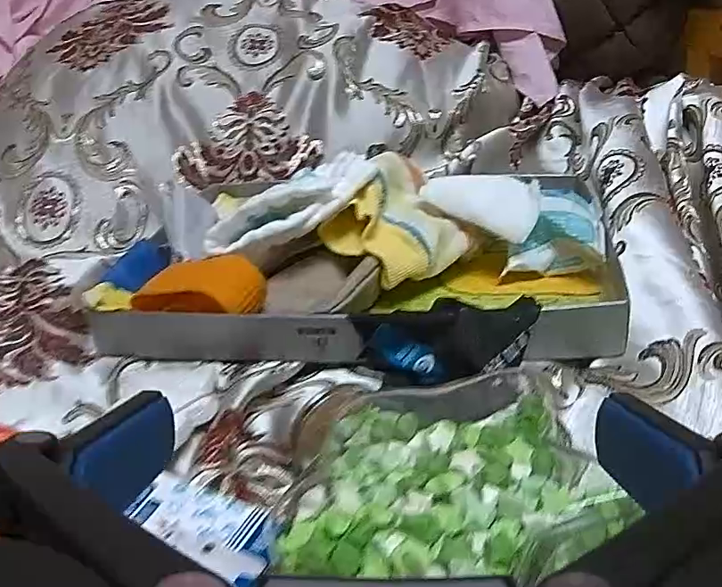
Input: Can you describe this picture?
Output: A gripper faces a shallow grey box of colourful socks and other cloth items, with a clear bag of small green pieces in front, all on a shiny patterned fabric.
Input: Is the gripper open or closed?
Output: It is open.
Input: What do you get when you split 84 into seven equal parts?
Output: Each part is 12.
Input: How far away does the small blue-and-white carton near x=199, y=516 sit from the point where this was shot? Reply in plain English.
Output: The small blue-and-white carton near x=199, y=516 sits about 27.5 cm away.
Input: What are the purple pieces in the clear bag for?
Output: The pieces are green, not purple.
Input: What depth would a depth sensor at the camera report for the grey metal tray near x=218, y=336? Reply in plain English.
Output: Roughly 40.9 cm from the viewpoint.
Input: The small blue-and-white carton near x=199, y=516 from the surface at x=134, y=182, distance? Reply in plain English.
Output: Looks like 42.0 cm.
Input: Depth reading at the surface at x=101, y=236? Reply in plain English.
Output: 58.0 cm, roughly.
